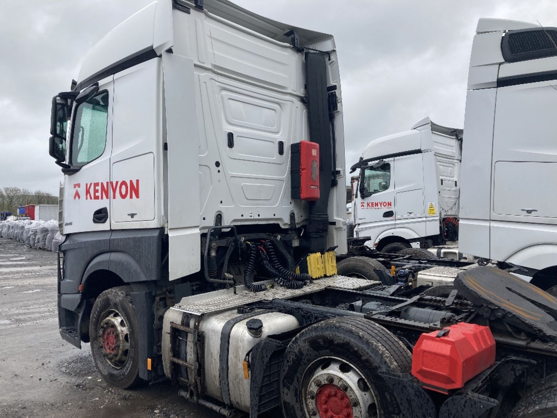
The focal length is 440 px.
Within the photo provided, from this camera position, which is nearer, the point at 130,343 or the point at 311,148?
the point at 130,343

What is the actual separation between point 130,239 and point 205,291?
2.88 ft

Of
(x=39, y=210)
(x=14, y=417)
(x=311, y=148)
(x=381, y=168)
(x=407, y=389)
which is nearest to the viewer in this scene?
(x=407, y=389)

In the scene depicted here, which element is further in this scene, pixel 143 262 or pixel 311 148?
pixel 311 148

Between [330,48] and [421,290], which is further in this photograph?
[330,48]

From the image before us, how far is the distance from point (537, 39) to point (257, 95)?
2.77 meters

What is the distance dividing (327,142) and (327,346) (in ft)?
10.1

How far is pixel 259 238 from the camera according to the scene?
183 inches

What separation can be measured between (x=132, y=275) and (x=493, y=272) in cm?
294

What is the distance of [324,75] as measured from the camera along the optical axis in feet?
17.3

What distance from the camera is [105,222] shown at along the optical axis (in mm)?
4301

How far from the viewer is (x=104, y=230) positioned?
170 inches

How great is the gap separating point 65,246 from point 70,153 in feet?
3.32

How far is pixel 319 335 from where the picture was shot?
271 centimetres

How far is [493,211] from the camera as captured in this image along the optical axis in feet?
14.3

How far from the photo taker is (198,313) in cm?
347

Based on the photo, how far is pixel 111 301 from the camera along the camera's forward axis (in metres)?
4.21

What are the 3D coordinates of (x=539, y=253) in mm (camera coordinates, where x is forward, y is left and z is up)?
(4051, -2384, -410)

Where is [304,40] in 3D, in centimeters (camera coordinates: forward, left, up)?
(529, -31, 201)

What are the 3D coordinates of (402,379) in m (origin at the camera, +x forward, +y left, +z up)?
(2.32, -0.65, -0.89)

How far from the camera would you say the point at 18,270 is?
45.2 ft

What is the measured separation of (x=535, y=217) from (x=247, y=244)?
277cm

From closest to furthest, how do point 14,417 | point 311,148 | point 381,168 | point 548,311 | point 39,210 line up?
point 548,311
point 14,417
point 311,148
point 381,168
point 39,210
